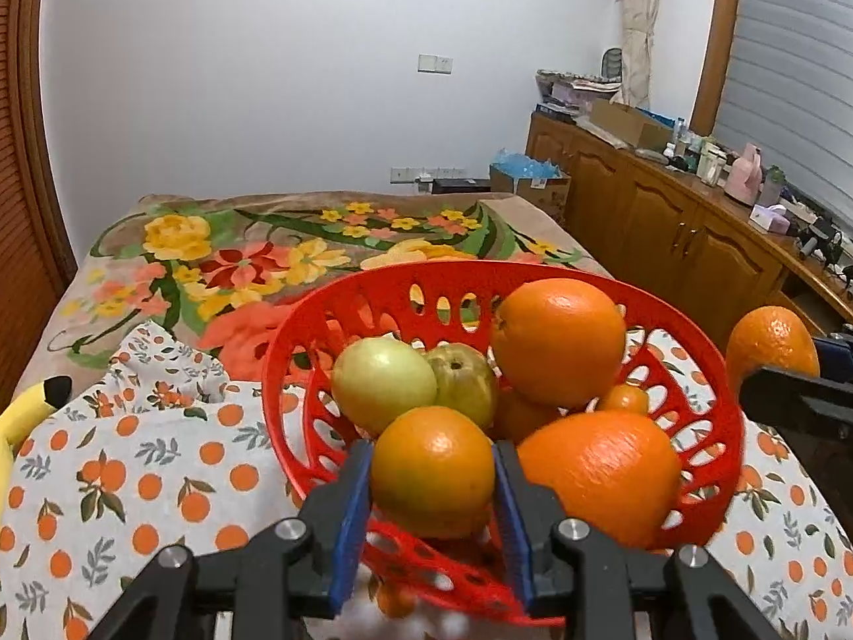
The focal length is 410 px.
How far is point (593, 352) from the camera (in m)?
0.21
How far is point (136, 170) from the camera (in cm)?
143.4
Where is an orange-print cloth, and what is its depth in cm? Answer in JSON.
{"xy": [130, 490], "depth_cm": 20.1}
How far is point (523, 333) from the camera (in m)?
0.21
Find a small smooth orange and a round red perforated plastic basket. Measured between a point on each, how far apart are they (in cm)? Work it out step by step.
Small smooth orange: at (433, 480), depth: about 9.8 cm
Round red perforated plastic basket: at (713, 411), depth: about 19.1 cm
Difference across the image: about 16.0 cm
Depth difference = 19.1 - 9.8 = 9.3 cm
Distance = sqrt(difference across the image^2 + depth difference^2) = sqrt(16.0^2 + 9.3^2) = 18.5 cm
